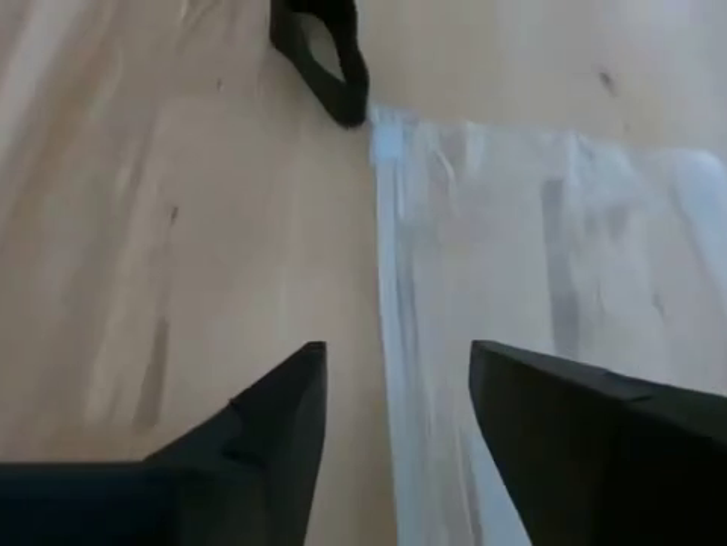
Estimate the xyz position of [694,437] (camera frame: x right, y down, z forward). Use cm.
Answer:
(3.5, 1.8, 5.3)

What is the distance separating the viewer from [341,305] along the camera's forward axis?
0.146m

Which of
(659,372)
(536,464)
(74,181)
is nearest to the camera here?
(536,464)

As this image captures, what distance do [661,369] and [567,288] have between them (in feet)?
0.138

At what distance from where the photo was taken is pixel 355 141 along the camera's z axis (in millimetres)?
168

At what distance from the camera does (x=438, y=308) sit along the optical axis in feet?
0.505

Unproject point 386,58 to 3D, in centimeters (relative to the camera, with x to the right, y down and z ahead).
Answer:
(0.9, -8.1, 18.5)

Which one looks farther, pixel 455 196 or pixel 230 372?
pixel 455 196

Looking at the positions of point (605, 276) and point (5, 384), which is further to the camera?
point (605, 276)

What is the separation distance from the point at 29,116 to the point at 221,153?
2.16 inches

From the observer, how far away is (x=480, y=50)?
20.1 cm

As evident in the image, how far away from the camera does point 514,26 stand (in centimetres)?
21.3

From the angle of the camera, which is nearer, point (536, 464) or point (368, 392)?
point (536, 464)

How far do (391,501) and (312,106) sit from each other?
12.6 centimetres

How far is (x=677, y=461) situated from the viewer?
0.055 meters

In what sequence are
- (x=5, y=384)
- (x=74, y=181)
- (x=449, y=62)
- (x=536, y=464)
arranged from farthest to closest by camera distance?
(x=449, y=62) → (x=74, y=181) → (x=5, y=384) → (x=536, y=464)

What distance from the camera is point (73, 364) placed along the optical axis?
120 mm

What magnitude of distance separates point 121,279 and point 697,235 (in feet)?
0.690

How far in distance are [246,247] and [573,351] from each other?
0.361ft

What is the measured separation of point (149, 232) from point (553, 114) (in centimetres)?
16.0

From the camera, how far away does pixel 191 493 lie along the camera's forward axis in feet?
0.125

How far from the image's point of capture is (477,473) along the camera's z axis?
139 millimetres

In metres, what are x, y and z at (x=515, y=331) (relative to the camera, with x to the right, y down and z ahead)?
(0.049, 0.019, 0.159)
